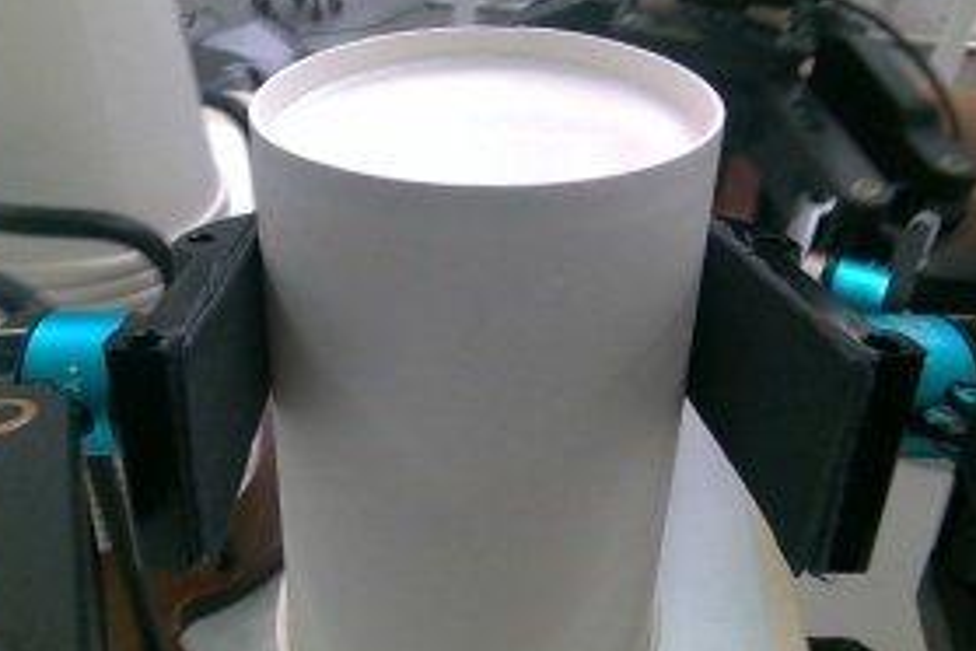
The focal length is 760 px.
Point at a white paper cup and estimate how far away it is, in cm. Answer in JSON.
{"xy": [481, 278], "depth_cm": 7.2}
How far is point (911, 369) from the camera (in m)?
0.07
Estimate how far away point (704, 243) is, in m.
0.09
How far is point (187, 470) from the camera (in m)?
0.07
